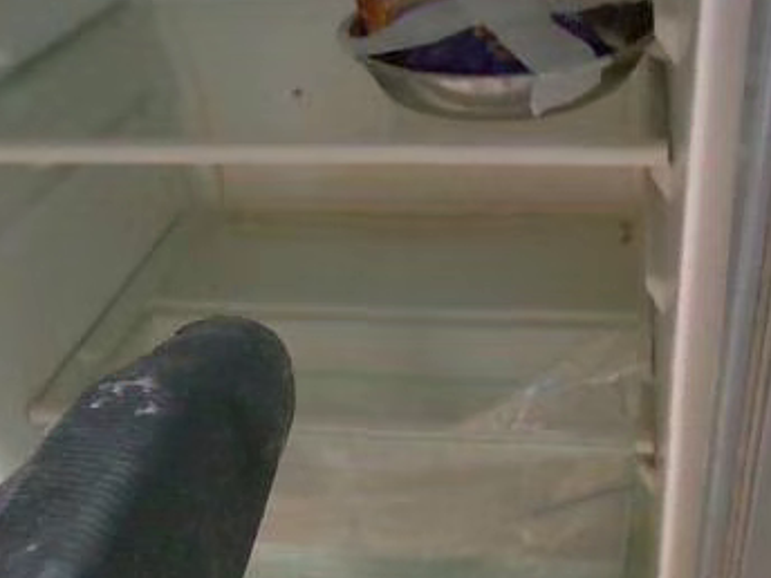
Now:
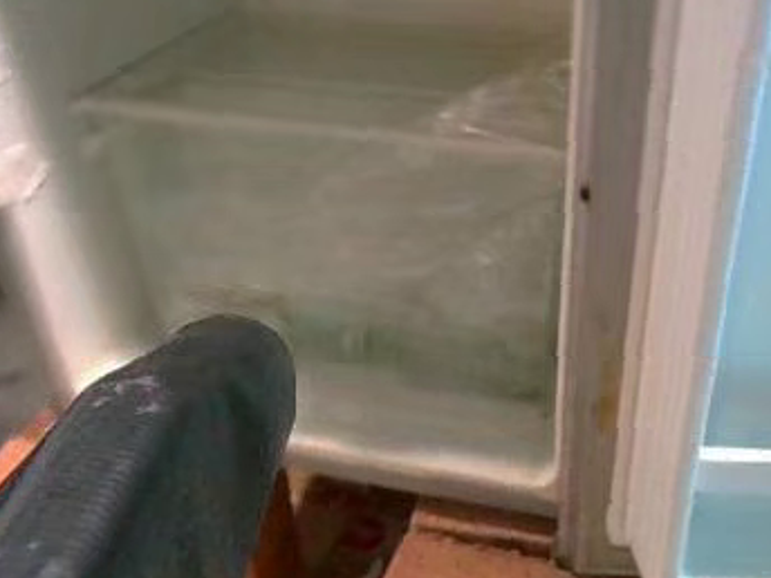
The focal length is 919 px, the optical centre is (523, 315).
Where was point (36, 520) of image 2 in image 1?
on the gripper
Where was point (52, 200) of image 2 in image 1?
hidden
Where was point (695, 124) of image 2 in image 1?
out of view
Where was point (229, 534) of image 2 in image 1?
on the gripper
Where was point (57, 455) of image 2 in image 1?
on the gripper
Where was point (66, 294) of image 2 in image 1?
out of view
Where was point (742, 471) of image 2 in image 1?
out of view
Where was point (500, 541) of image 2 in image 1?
out of view
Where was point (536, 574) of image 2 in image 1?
out of view
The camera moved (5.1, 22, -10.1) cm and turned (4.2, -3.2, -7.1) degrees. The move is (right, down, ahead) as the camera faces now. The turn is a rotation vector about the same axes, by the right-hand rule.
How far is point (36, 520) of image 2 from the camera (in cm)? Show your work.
In image 1: it moves with the camera, so can't triangulate
Estimated depth ≈ 6.1 cm
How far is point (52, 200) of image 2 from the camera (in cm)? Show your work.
In image 1: hidden, so can't triangulate
Estimated depth ≈ 64.9 cm
